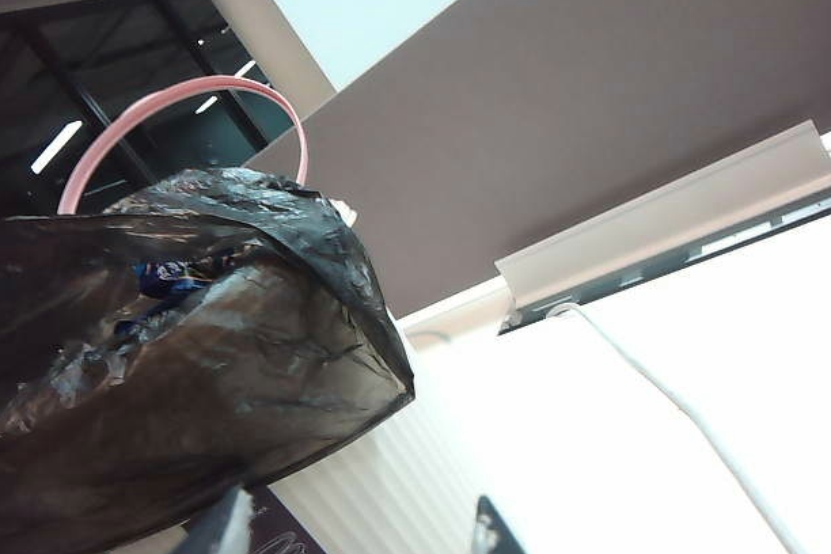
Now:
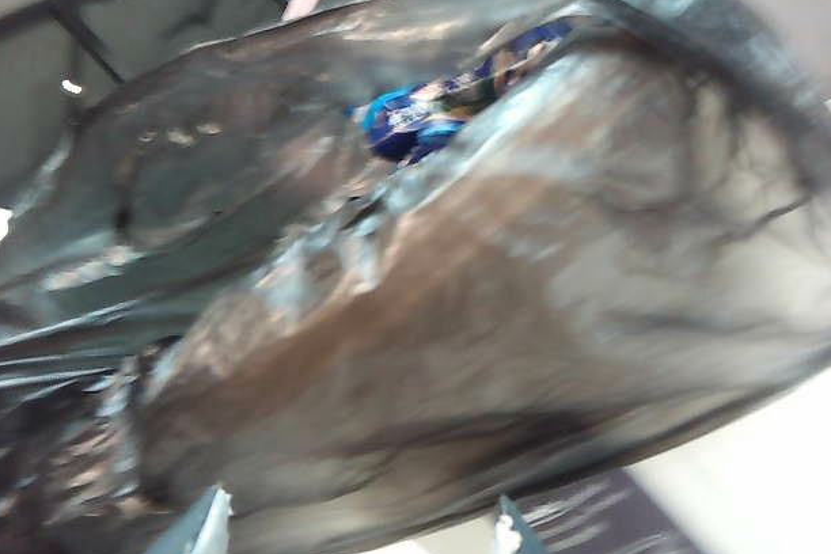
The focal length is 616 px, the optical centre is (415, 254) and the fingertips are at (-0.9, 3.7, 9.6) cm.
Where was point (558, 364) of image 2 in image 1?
[223, 424]
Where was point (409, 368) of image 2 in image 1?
[138, 426]
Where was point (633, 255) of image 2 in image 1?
[270, 366]
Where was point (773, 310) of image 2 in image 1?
[345, 396]
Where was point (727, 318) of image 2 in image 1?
[319, 400]
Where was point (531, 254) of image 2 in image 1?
[212, 366]
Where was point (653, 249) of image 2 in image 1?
[282, 363]
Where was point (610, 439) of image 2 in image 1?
[258, 470]
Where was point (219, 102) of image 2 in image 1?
[25, 251]
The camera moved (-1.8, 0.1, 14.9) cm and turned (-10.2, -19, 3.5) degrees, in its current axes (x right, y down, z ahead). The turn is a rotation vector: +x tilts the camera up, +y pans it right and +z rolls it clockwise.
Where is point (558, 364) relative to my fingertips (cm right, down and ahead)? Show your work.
In image 1: (223, 424)
Lens distortion: small
Without the rotation = (223, 424) rotated by (10.2, 19, -3.5) degrees = (443, 309)
Parallax in x = 443 - 558 = -115 px
Pixels from centre = 443 - 415 = 28 px
Depth = (focal length * move right - pixels from centre * move ahead) / parallax = (616 * (-1.8) - 28 * 14.9) / (-115) = (-1108.8 - 417.2) / (-115) = -1526 / (-115) = 13.3 cm
Right of the camera = (x - centre x) * depth / focal length = (558 - 415) * 13.3 / 616 = 3.1 cm
Down from the camera = (y - centre y) * depth / focal length = (364 - 254) * 13.3 / 616 = 2.4 cm
From the fingertips = (right, down, depth) - fingertips = (3.1, 2.4, 13.3) - (-0.9, 3.7, 9.6) = (4.0, -1.3, 3.7) cm
Would the fingertips close on that exact spot? no
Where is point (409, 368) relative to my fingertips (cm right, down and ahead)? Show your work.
In image 1: (138, 426)
Lens distortion: small
Without the rotation = (138, 426) rotated by (10.2, 19, -3.5) degrees = (370, 311)
Parallax in y = 311 - 368 = -57 px
Pixels from centre = 311 - 254 = 57 px
Depth = (focal length * move down - pixels from centre * move ahead) / parallax = (616 * 0.1 - 57 * 14.9) / (-57) = (61.6 - 849.3) / (-57) = -787.7 / (-57) = 13.8 cm
Right of the camera = (x - centre x) * depth / focal length = (409 - 415) * 13.8 / 616 = -0.1 cm
Down from the camera = (y - centre y) * depth / focal length = (368 - 254) * 13.8 / 616 = 2.6 cm
From the fingertips = (right, down, depth) - fingertips = (-0.1, 2.6, 13.8) - (-0.9, 3.7, 9.6) = (0.8, -1.1, 4.2) cm
Would the fingertips close on that exact spot? no
